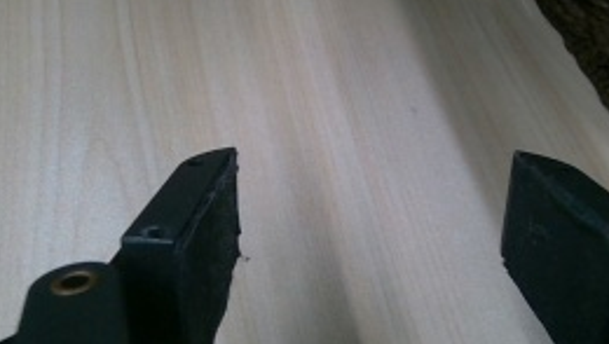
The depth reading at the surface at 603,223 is 68 mm.
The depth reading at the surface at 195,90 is 171 mm.
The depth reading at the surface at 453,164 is 159 mm.
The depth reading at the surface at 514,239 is 90 mm.
